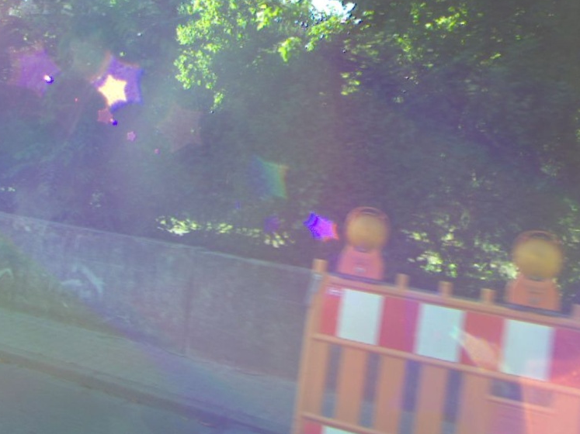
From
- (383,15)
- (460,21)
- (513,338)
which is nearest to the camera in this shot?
(513,338)

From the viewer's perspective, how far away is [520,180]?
6.87m

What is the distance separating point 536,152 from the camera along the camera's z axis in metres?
6.94

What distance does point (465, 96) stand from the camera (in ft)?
22.2

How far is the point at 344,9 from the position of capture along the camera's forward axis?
776 centimetres

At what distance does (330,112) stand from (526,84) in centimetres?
161

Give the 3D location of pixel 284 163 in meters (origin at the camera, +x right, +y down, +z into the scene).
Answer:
(-0.06, -0.47, 6.99)

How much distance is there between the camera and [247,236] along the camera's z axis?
7.32m

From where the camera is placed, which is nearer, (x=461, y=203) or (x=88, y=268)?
(x=88, y=268)

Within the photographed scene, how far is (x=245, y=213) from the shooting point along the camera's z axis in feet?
23.8

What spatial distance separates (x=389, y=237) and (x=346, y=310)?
2.70 metres

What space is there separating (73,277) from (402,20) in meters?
3.77

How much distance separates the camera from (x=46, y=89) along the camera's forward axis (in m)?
7.69

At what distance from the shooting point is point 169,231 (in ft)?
30.5

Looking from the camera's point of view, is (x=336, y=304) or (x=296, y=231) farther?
(x=296, y=231)

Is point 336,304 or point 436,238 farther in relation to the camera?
point 436,238

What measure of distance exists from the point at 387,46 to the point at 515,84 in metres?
1.08

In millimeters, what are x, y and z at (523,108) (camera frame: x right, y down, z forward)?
(1879, -861, 6555)

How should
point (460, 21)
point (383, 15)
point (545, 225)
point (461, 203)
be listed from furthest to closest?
point (460, 21) → point (383, 15) → point (545, 225) → point (461, 203)

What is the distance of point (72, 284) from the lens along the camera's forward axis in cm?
619

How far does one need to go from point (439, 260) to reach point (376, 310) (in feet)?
9.86

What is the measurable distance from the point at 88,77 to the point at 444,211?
13.5ft

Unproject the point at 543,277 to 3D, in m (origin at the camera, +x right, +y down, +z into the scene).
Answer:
(3.48, 0.80, 11.39)
